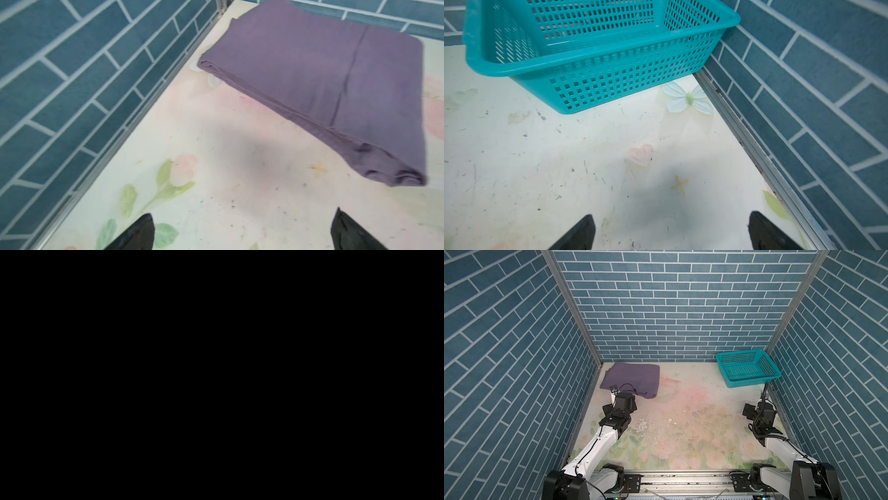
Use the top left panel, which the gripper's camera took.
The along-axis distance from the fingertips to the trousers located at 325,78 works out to 24.6 centimetres.
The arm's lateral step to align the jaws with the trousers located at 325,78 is 14.4 centimetres to the right.
